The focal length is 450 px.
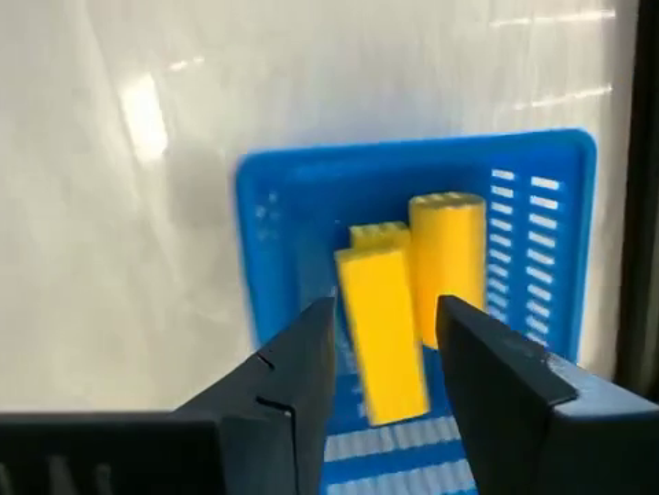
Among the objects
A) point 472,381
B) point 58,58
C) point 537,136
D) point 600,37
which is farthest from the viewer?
point 600,37

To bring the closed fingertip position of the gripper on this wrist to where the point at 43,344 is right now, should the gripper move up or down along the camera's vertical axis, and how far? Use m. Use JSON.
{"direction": "down", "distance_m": 0.024}

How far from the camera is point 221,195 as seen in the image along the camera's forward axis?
0.18m

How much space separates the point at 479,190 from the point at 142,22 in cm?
14.6

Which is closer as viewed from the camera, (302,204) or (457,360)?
(457,360)

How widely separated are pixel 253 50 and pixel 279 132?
3.2cm

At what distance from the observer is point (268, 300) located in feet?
0.56

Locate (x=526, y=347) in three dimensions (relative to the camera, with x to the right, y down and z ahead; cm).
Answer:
(3.5, 1.8, 7.6)

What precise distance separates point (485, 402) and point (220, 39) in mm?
156

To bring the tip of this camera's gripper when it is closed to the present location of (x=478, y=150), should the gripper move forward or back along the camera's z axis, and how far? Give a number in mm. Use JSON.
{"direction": "forward", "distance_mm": 26}

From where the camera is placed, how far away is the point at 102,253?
18.6 cm

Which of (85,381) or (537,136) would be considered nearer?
(537,136)

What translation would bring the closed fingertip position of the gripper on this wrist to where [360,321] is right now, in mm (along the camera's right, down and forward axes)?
(-5, 10, 59)

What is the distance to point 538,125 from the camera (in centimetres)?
19.4

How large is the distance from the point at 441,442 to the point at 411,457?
1.7cm

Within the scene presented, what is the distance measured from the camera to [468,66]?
0.599 feet

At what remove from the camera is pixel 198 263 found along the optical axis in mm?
192

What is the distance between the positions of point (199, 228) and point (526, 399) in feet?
0.50

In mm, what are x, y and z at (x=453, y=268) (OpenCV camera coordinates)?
(47, 8, 164)

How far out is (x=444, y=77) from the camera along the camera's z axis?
0.18 meters

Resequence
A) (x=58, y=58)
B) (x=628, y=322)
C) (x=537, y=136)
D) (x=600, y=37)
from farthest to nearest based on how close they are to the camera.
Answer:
(x=628, y=322) > (x=600, y=37) > (x=58, y=58) > (x=537, y=136)

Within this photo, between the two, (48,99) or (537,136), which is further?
(48,99)

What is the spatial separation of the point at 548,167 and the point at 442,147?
0.147ft

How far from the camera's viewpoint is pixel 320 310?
97 millimetres

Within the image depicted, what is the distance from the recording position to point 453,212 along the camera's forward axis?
0.16 m

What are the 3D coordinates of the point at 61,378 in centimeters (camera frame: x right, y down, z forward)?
(-11.7, 5.7, 19.9)

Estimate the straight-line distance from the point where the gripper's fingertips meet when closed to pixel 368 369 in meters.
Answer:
0.07
